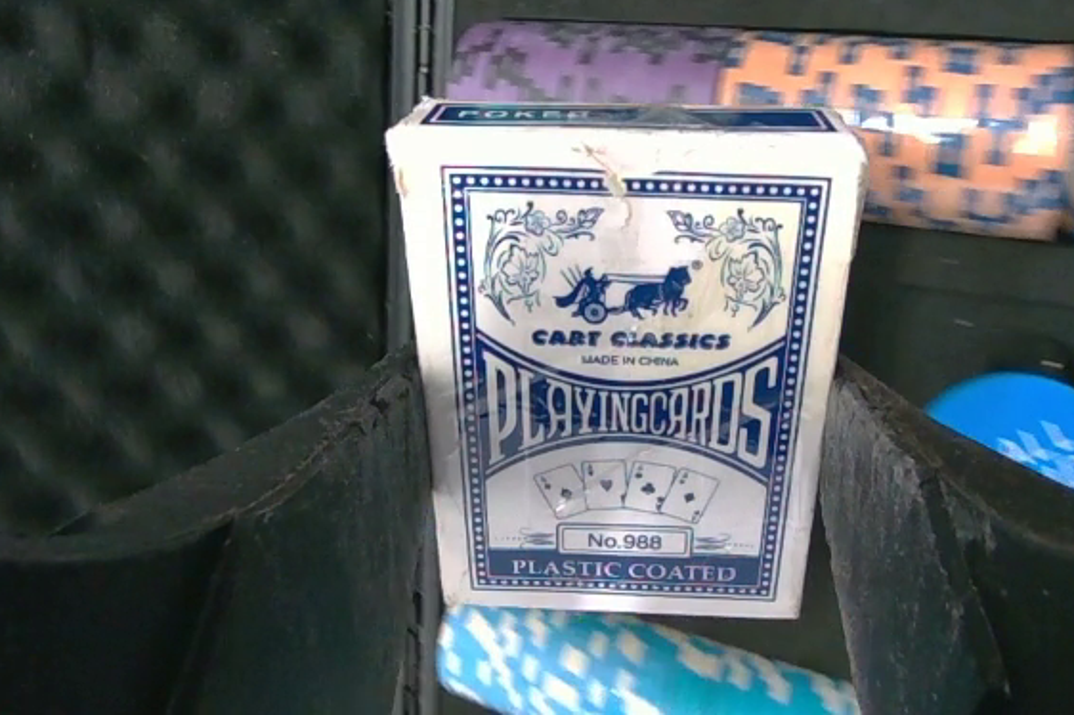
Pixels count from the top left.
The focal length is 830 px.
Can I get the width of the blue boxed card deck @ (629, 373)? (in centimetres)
About 6.4 centimetres.
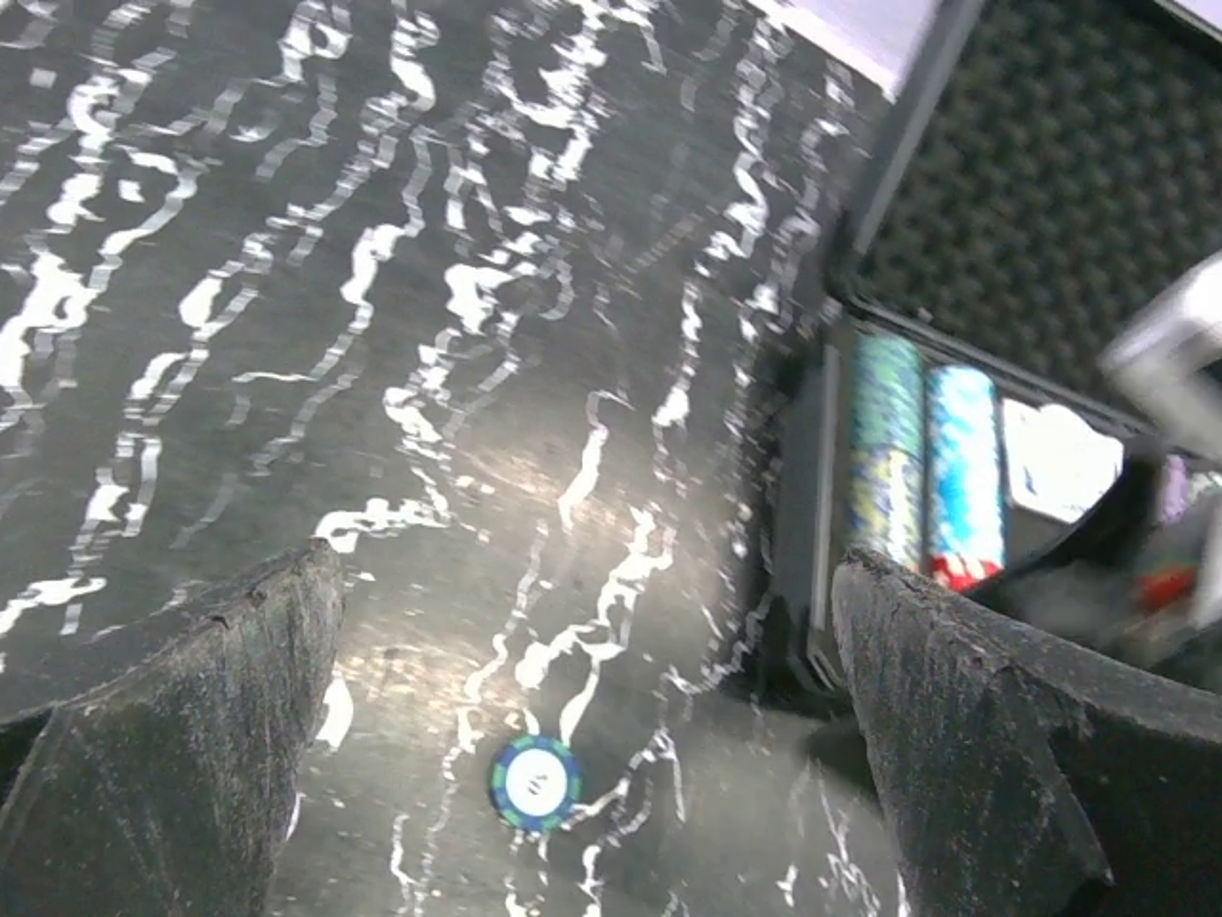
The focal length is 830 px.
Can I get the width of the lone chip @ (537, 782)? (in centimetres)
About 4.1 centimetres.
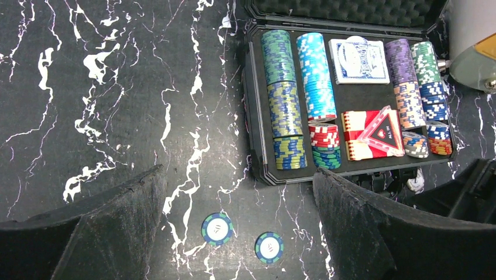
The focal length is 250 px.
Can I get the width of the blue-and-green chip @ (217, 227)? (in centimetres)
About 4.0 centimetres.
